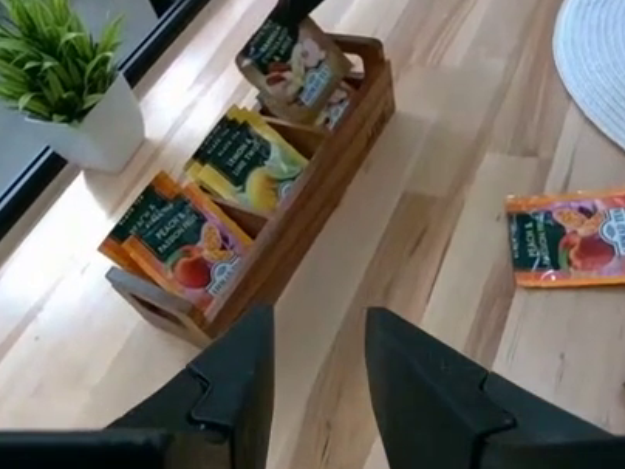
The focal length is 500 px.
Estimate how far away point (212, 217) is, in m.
0.322
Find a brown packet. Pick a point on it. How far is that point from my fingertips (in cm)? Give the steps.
Where the fingertips would meet: at (328, 333), depth ≈ 11.0 cm
Brown packet: at (294, 64), depth ≈ 34.4 cm
Ahead = object depth - fingertip depth = 34.4 - 11.0 = 23.4 cm
Right of the fingertips ≈ -0.1 cm
Down from the fingertips ≈ -14.4 cm
Distance = √(ahead² + right² + down²) = √(23.4² + (-0.1)² + (-14.4)²) = 27.5 cm
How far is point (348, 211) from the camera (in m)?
0.357
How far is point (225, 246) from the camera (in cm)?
31.7
